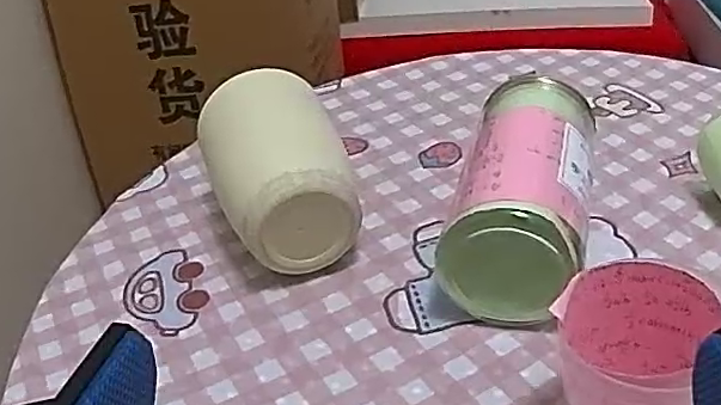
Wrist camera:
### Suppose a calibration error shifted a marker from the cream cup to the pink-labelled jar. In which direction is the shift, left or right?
Right

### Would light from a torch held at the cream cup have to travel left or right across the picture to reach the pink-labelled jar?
Right

